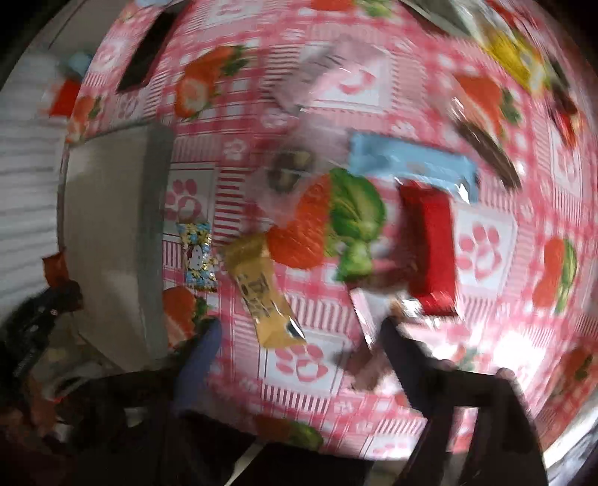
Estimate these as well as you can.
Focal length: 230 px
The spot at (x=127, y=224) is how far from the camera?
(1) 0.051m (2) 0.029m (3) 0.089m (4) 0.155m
(4)
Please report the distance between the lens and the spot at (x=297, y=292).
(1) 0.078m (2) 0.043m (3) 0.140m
(3)
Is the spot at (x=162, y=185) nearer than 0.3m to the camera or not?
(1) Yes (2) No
(1)
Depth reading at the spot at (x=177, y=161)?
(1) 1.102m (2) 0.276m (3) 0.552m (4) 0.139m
(4)
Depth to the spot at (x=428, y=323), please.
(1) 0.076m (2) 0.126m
(2)
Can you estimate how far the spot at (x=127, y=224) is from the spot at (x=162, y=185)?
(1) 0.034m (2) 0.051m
(2)
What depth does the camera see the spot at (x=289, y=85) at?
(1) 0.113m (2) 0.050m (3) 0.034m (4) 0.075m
(1)
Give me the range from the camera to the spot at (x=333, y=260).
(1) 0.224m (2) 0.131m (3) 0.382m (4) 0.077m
(2)
